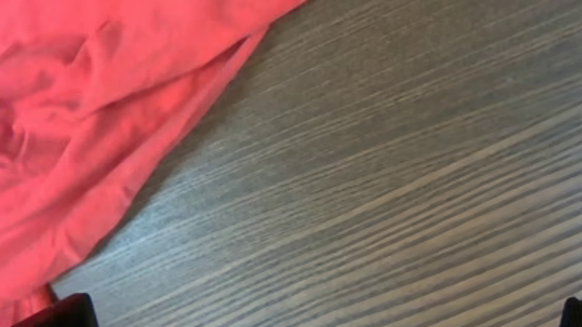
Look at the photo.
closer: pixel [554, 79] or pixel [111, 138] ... pixel [554, 79]
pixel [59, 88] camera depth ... 11.0 inches
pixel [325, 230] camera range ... 10.2 inches
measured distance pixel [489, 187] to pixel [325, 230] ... 3.5 inches
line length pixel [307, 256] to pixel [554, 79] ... 6.2 inches
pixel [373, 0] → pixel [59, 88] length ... 7.1 inches
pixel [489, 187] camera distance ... 9.4 inches
